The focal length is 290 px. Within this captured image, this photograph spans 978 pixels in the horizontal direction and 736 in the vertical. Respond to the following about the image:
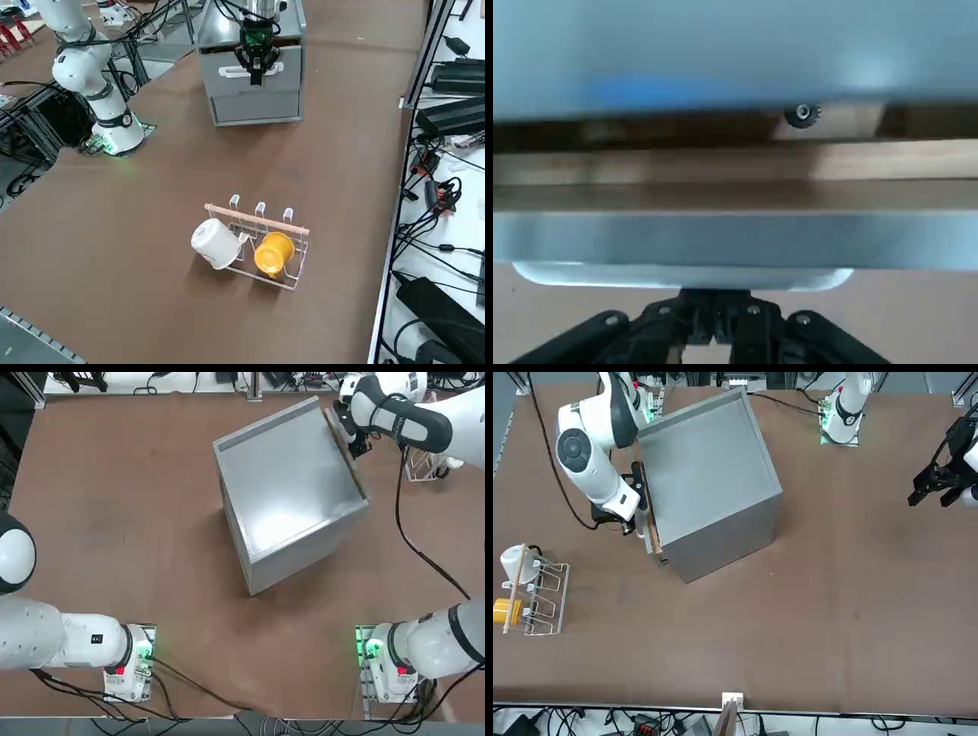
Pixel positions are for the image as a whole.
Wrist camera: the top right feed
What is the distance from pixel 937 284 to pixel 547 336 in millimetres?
592

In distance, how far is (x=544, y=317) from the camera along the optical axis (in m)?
0.47

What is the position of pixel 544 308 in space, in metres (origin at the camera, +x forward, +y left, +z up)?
(0.464, 0.310, -0.198)

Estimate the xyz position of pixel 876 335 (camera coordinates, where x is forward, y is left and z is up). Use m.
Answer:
(0.403, -0.193, -0.208)

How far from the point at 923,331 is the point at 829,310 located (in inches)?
5.06

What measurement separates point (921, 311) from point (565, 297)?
20.47 inches

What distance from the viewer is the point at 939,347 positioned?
1.297 feet

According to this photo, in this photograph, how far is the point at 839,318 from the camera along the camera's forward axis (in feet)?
1.33

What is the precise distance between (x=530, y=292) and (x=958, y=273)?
0.62 m

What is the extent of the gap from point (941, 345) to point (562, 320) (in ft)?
1.84

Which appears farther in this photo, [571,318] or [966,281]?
[571,318]

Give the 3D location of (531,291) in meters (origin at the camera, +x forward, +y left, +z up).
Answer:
(0.462, 0.328, -0.169)

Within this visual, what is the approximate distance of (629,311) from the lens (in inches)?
17.54

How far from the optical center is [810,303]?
0.41 meters

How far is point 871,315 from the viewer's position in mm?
399

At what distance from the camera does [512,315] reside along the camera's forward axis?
47.4cm

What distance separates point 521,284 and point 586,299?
0.357ft

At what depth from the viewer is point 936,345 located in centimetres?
39.5

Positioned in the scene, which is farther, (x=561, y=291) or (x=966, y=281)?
(x=561, y=291)

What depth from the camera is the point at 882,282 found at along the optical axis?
389 millimetres
